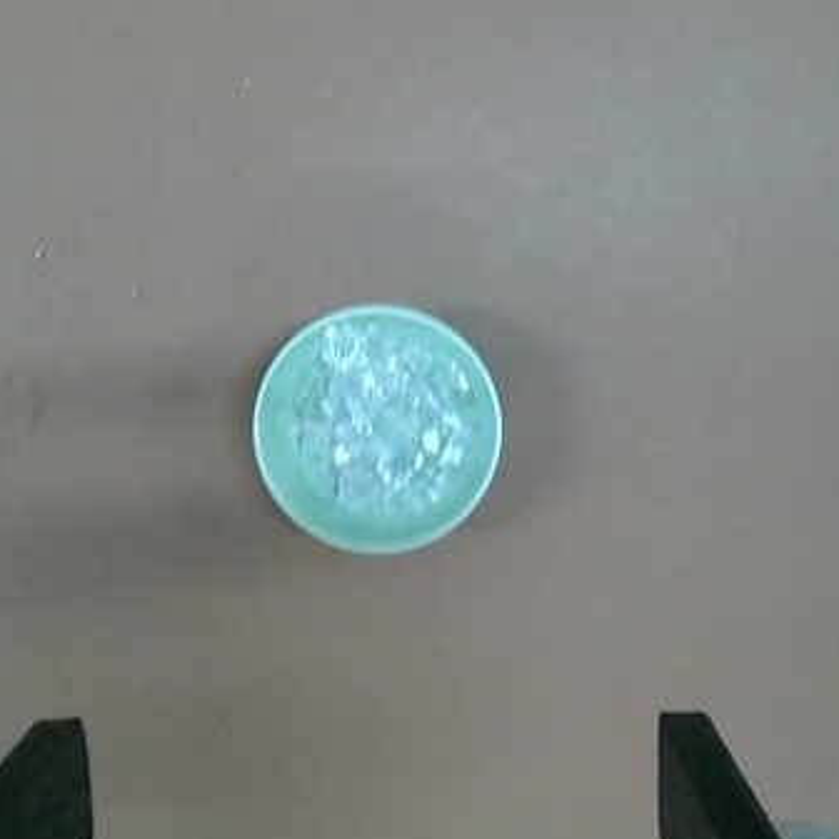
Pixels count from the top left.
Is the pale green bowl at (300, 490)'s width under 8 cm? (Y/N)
N
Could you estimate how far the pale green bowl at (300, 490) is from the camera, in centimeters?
Around 54.9 cm
